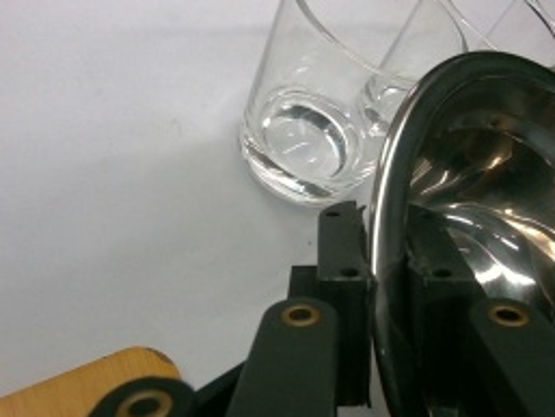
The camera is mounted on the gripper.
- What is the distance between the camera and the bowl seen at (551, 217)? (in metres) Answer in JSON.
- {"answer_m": 0.141}
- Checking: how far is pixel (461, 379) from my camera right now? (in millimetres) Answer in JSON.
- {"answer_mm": 73}
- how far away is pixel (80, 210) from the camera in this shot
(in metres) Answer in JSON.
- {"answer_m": 0.182}
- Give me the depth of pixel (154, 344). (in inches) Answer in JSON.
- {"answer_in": 6.5}
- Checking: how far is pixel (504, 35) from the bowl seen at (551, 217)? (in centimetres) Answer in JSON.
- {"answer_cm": 14.5}
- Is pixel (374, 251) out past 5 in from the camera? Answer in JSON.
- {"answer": false}
